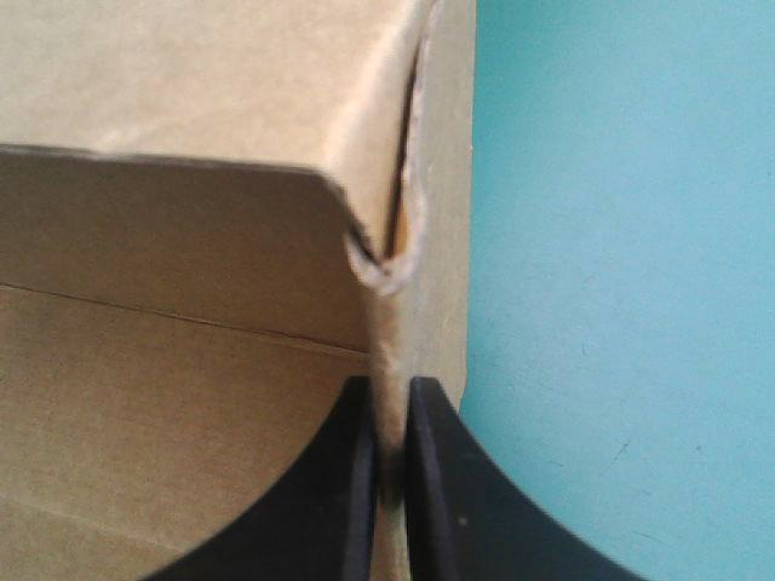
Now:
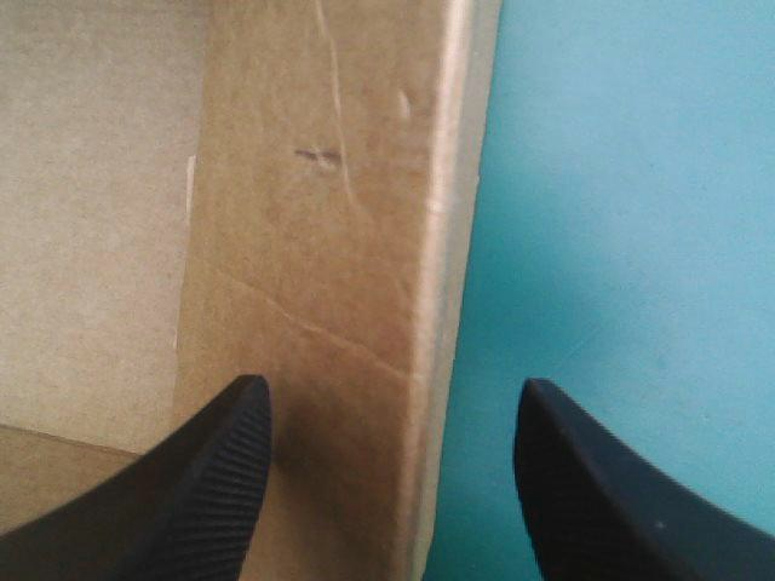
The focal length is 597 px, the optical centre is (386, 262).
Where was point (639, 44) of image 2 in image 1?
[611, 156]
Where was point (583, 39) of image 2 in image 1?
[584, 152]
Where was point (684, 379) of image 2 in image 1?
[639, 312]
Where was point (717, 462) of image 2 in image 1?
[659, 358]
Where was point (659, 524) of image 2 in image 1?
on the gripper
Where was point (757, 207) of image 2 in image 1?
[670, 229]
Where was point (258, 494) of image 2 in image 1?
on the gripper
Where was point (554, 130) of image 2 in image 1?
[570, 190]
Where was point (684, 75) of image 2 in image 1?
[632, 170]
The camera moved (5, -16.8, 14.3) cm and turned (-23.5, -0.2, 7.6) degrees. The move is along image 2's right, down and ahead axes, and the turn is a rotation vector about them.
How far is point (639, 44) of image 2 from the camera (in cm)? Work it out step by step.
In image 1: (611, 156)
Lens distortion: small
Without the rotation = (611, 156) rotated by (23.5, 0.2, -7.6) degrees = (620, -172)
Disparity in y = -172 - 44 = -216 px
Pixels from centre = -172 - 262 = -434 px
Depth = (focal length * move down - pixels from centre * move ahead) / disparity = (597 * (-16.8) - (-434) * 14.3) / (-216) = (-10029.6 - (-6206.2)) / (-216) = -3823.4 / (-216) = 17.7 cm
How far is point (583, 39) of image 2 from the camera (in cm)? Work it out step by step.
In image 1: (584, 152)
Lens distortion: small
Without the rotation = (584, 152) rotated by (23.5, 0.2, -7.6) degrees = (588, -173)
Disparity in y = -173 - 39 = -212 px
Pixels from centre = -173 - 262 = -435 px
Depth = (focal length * move down - pixels from centre * move ahead) / disparity = (597 * (-16.8) - (-435) * 14.3) / (-212) = (-10029.6 - (-6220.5)) / (-212) = -3809.1 / (-212) = 18.0 cm
